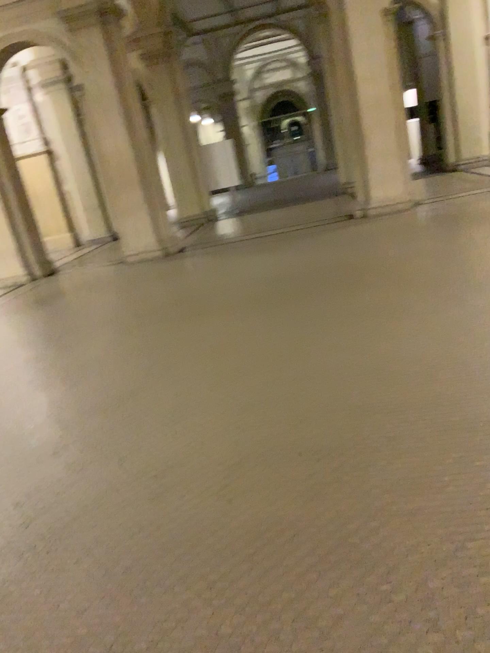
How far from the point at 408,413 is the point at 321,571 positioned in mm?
1127

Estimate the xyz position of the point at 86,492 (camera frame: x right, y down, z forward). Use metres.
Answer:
(-0.78, 0.86, 2.70)

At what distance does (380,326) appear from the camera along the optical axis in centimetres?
400

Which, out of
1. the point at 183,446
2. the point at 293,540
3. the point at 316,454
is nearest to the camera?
the point at 293,540

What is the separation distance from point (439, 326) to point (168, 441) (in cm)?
202

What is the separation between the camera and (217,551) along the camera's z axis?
6.82ft

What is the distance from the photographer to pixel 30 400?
162 inches

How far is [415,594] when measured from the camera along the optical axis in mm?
1691

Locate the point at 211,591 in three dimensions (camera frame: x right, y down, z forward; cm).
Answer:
(-11, 94, 188)

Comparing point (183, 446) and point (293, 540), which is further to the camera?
point (183, 446)

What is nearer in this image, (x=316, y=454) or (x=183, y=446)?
(x=316, y=454)

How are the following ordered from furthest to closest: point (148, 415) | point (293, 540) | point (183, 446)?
point (148, 415) > point (183, 446) > point (293, 540)

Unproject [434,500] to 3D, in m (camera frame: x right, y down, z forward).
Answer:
(0.73, 0.69, 2.08)

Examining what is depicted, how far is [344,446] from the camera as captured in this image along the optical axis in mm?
2590

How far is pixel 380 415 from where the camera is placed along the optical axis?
2.80 meters

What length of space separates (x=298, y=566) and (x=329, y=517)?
27cm

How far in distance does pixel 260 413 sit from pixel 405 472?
1.03 meters

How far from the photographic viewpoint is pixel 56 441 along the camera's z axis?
3.34m

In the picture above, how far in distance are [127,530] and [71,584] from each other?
0.31 metres

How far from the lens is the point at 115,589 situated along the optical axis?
200 cm

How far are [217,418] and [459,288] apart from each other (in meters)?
2.42

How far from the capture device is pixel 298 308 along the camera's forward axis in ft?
15.8

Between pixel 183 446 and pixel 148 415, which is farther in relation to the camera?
pixel 148 415
